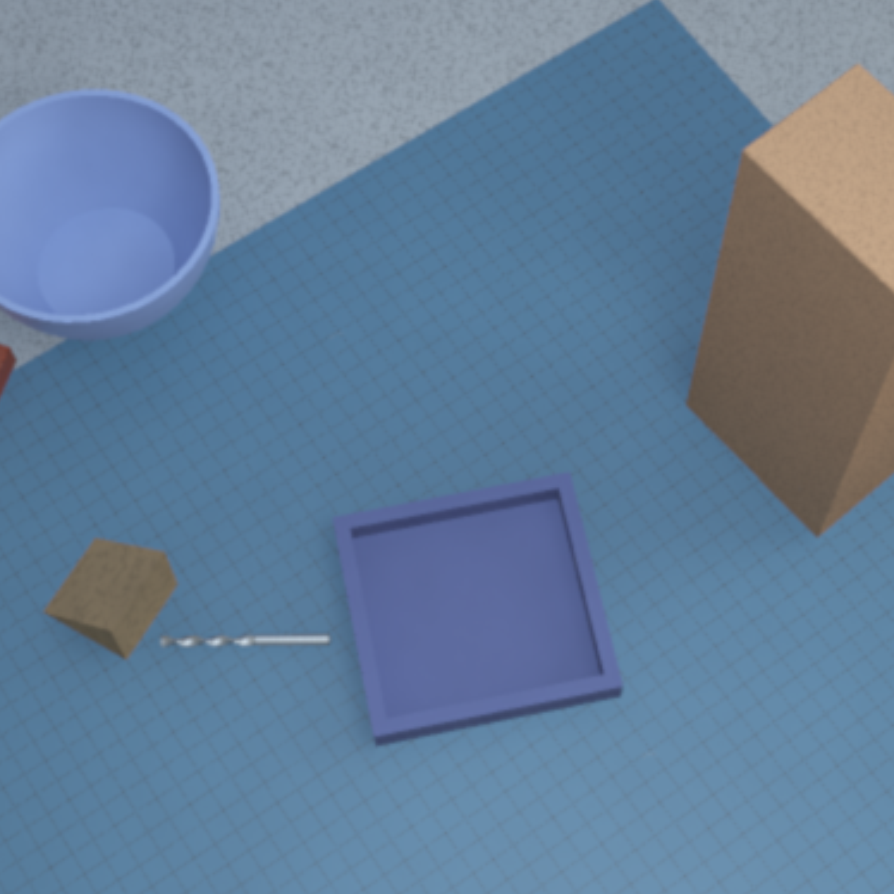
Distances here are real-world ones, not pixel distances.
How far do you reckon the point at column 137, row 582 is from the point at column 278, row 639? 7 cm
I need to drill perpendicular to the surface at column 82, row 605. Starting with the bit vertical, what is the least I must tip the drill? 42 deg
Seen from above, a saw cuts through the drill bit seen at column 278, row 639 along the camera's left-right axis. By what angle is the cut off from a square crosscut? 88 deg
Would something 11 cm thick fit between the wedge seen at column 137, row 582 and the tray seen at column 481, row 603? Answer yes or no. No
